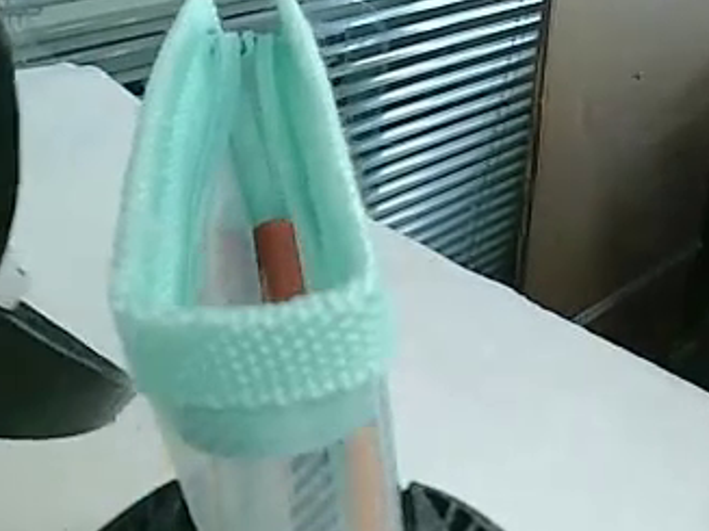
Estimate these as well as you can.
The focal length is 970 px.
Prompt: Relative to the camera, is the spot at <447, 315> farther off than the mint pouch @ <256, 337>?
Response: Yes

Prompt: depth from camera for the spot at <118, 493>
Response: Approx. 12.3 inches

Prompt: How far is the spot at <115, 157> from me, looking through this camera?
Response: Approx. 18.9 inches

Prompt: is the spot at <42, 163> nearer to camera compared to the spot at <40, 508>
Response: No

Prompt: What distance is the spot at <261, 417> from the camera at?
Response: Approx. 3.9 inches

